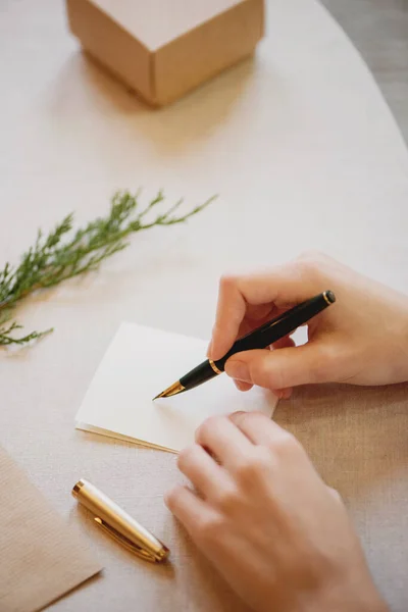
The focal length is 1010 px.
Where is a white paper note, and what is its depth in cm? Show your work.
Pixel: (151, 376)
Opposite edges: (90, 387), (275, 399)
Span in pixels = √((275 - 90)² + (399 - 387)²) = 185 px
Physical span ≈ 10.9 cm
Depth = focal length × physical span / span in pixels = 1010 × 10.9 / 185 = 59.5 cm
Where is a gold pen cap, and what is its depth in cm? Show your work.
Pixel: (119, 523)
Opposite edges: (74, 485), (163, 560)
Span in pixels = √((163 - 74)² + (560 - 485)²) = 116 px
Physical span ≈ 6.2 cm
Depth = focal length × physical span / span in pixels = 1010 × 6.2 / 116 = 54.0 cm
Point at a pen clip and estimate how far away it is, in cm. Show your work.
Pixel: (126, 542)
Opposite edges: (94, 518), (156, 562)
Span in pixels = √((156 - 94)² + (562 - 518)²) = 76 px
Physical span ≈ 4.0 cm
Depth = focal length × physical span / span in pixels = 1010 × 4.0 / 76 = 53.2 cm
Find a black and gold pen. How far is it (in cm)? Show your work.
Pixel: (254, 342)
Opposite edges: (156, 399), (334, 295)
Span in pixels = √((334 - 156)² + (399 - 295)²) = 206 px
Physical span ≈ 11.4 cm
Depth = focal length × physical span / span in pixels = 1010 × 11.4 / 206 = 55.9 cm
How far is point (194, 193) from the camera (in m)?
0.666
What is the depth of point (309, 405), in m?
0.579
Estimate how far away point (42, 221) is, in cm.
65.3
